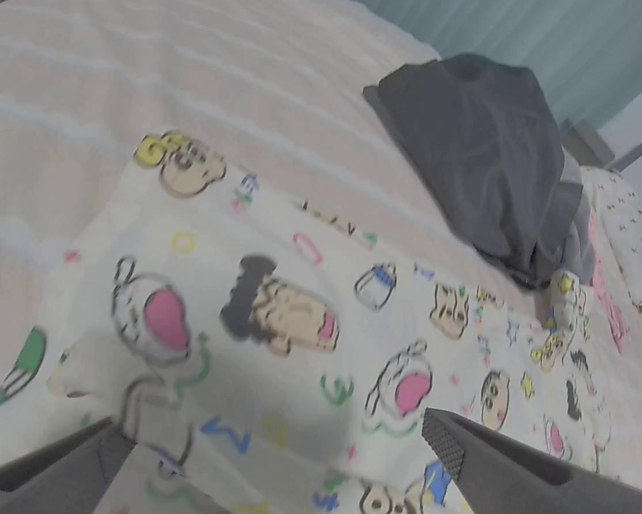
depth from camera for the spot at (306,108)
Report lengths in mm. Just the number. -> 267
The spot at (189,390) — depth (mm)? Just the number. -> 107
Could you check if the spot at (65,234) is closer to the camera than 56 mm? Return a boolean. -> False
Let me know the depth of the spot at (37,177). Report lengths in mm. Just the number. -> 115
what's the real distance the spot at (324,439) to the spot at (189,390)
Report lengths in mm. Just the number. -> 65
Is the gap between the camera and the spot at (324,439) smaller than 50 mm? Return a boolean. -> False
Range to the spot at (406,303) (mm)? Just the number. -> 198
